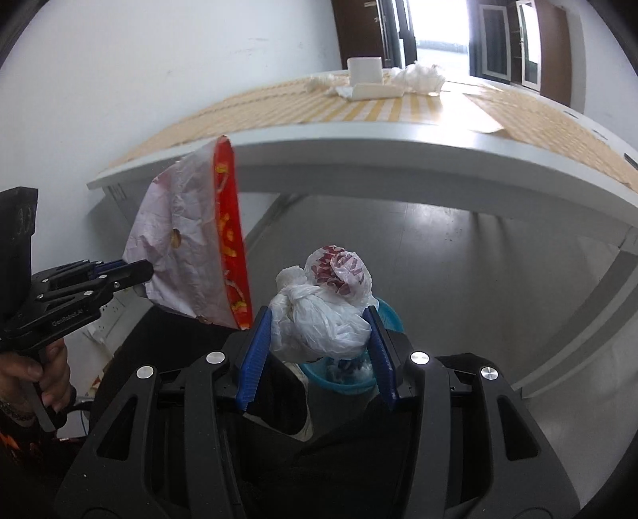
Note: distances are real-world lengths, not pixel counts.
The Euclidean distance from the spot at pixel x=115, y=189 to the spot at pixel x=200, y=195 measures 0.473 m.
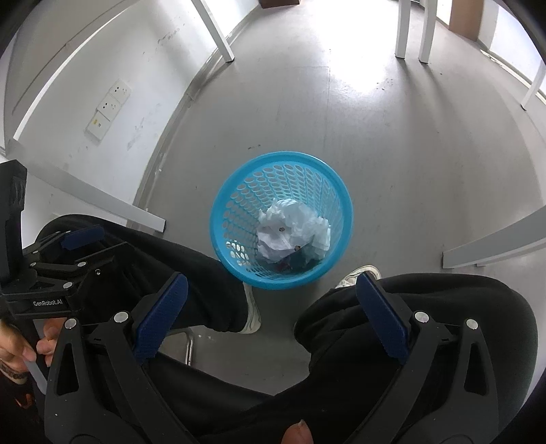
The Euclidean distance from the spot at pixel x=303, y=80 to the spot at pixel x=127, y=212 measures 0.916 m.
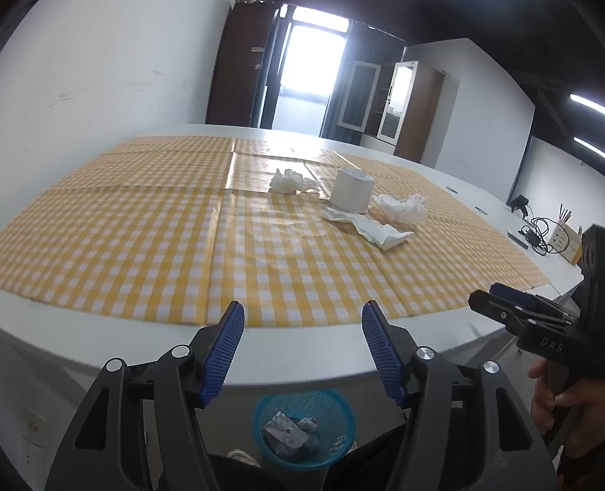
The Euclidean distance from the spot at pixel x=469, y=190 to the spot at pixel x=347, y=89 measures 2.605 m.
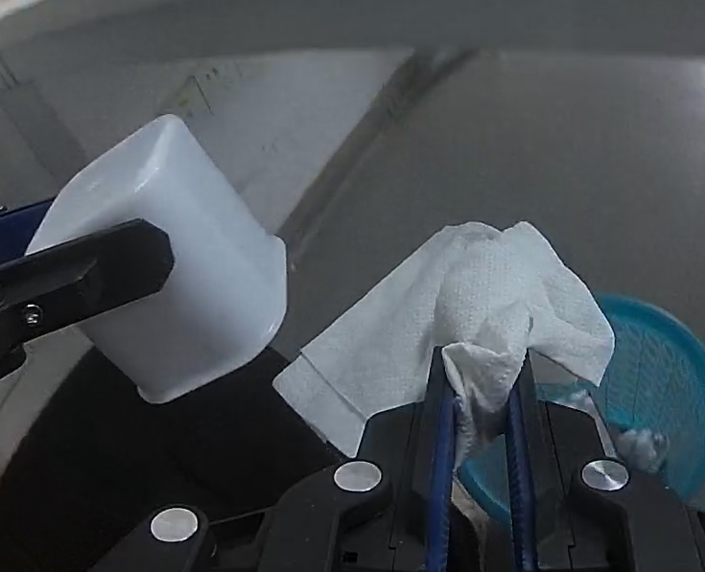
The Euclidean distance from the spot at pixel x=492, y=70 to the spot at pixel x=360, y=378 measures 1.369 m.
